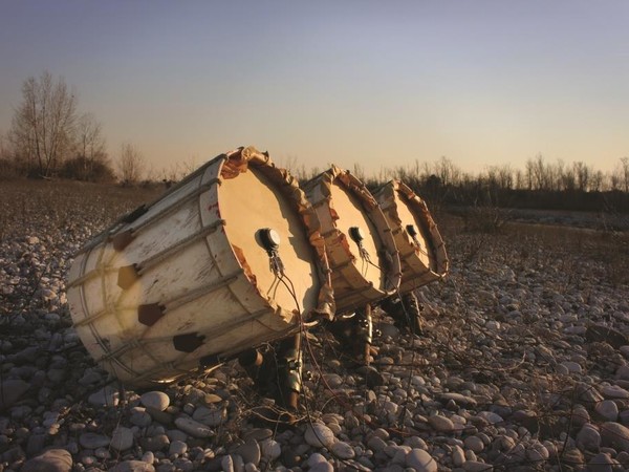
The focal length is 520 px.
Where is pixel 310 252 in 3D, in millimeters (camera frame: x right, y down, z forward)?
(-23, 103, 3322)

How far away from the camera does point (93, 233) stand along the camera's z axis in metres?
9.80

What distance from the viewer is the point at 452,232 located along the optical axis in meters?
14.0

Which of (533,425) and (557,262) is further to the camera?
(557,262)

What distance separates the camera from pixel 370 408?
3396 millimetres

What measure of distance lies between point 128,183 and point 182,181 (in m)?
35.6

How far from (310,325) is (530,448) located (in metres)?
1.43

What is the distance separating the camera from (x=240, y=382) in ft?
11.5

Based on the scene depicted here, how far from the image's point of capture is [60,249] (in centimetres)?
779

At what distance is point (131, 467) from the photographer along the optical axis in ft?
7.98

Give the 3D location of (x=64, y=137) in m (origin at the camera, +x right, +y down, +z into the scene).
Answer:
(-18.50, -7.25, 38.59)

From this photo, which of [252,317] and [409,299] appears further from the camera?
[409,299]

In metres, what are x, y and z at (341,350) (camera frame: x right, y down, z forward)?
(0.22, 0.95, 4.30)

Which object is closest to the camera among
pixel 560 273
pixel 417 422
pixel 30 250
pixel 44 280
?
pixel 417 422

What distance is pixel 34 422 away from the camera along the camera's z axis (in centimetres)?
279

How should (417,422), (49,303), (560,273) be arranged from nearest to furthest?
(417,422) → (49,303) → (560,273)

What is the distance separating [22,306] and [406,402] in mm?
3130

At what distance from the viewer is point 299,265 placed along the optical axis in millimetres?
3168

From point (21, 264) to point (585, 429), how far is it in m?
6.16

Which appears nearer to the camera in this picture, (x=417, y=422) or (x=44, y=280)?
(x=417, y=422)

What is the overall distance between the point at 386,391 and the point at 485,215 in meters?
12.6

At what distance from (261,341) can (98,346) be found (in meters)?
0.95

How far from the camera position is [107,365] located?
300 cm
